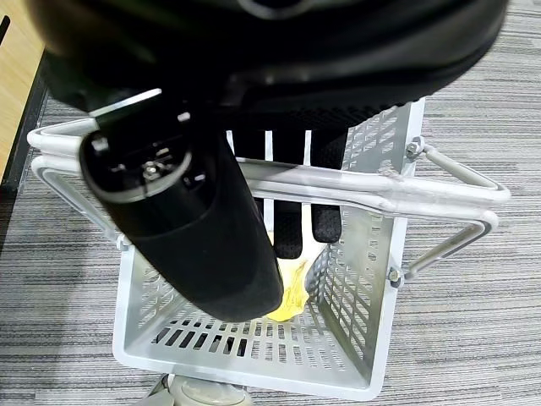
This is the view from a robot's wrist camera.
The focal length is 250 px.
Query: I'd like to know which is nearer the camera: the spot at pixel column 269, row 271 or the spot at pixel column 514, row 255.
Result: The spot at pixel column 269, row 271.
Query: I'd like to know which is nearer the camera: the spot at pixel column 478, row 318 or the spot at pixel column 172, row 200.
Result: The spot at pixel column 172, row 200.
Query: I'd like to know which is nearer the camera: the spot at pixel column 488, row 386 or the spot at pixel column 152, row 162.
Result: The spot at pixel column 152, row 162.
